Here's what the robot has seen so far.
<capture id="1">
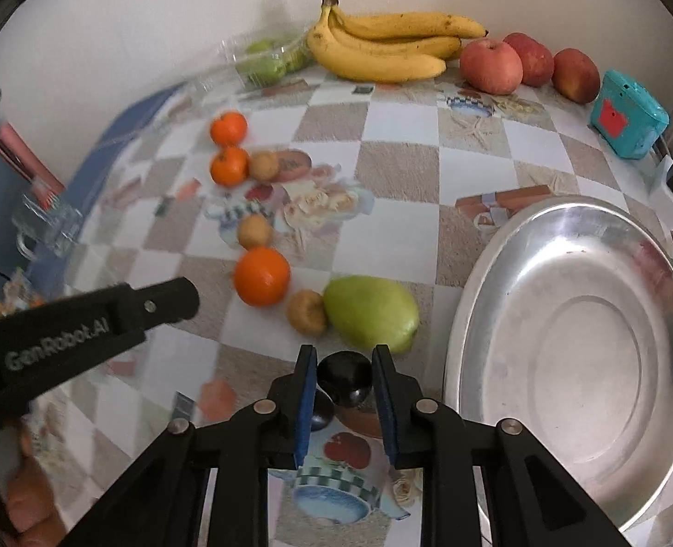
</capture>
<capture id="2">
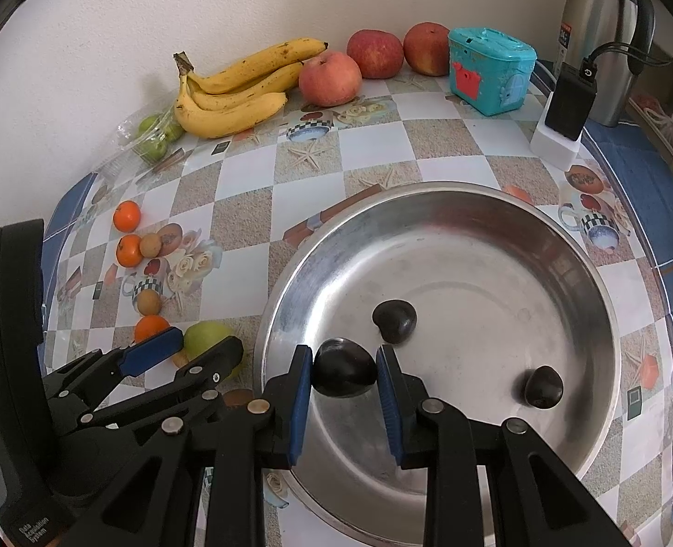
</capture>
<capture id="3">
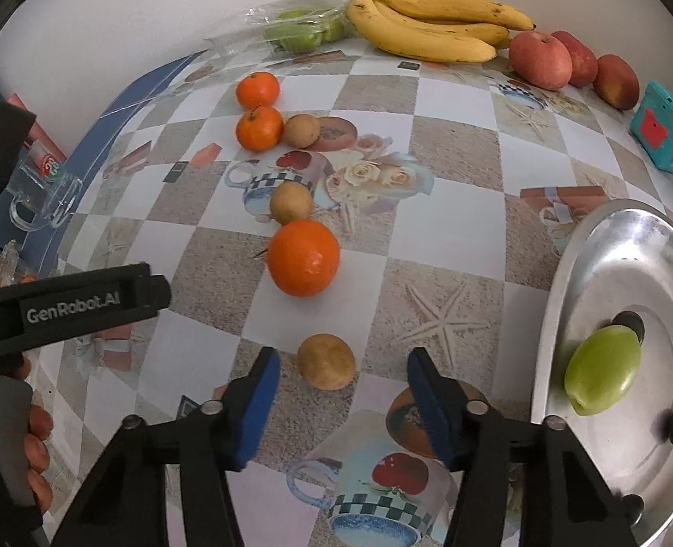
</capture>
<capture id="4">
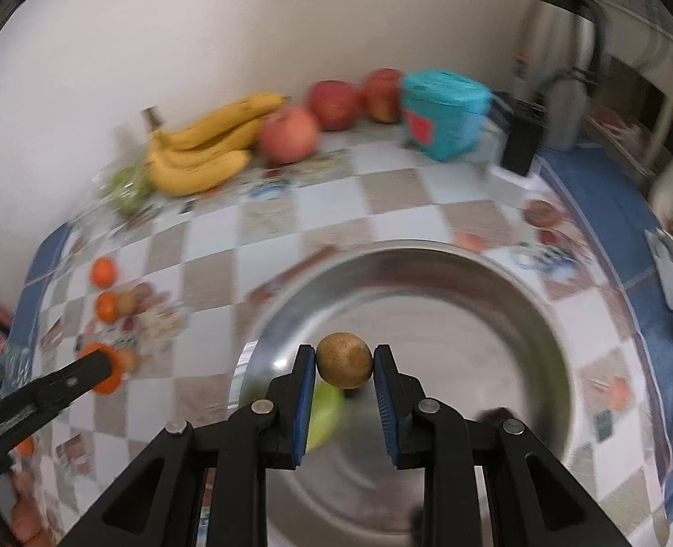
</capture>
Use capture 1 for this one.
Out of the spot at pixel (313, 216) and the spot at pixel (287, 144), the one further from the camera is the spot at pixel (287, 144).
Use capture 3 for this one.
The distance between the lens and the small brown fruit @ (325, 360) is 11.2 cm.
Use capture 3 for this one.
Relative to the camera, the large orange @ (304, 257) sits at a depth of 12.3 cm.
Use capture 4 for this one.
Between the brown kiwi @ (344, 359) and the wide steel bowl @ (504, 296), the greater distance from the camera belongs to the wide steel bowl.
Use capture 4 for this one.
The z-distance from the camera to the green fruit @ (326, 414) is 15.3 cm.
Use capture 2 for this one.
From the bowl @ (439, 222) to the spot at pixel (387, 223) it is 3.8 cm.
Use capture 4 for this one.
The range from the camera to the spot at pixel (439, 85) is 22.8 cm.
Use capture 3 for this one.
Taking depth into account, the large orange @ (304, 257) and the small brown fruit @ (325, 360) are 4.5 cm apart.
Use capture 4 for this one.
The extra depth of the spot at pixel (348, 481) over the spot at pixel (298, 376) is 5.7 cm.
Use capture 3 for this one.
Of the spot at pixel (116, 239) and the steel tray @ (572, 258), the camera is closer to the steel tray @ (572, 258).
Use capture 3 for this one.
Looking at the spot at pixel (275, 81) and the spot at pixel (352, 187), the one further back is the spot at pixel (275, 81).
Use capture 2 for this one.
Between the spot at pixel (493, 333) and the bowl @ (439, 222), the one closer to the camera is the spot at pixel (493, 333).
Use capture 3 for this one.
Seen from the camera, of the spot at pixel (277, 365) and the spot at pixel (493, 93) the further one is the spot at pixel (493, 93).
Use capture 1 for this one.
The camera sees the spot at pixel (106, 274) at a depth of 23.3 cm.
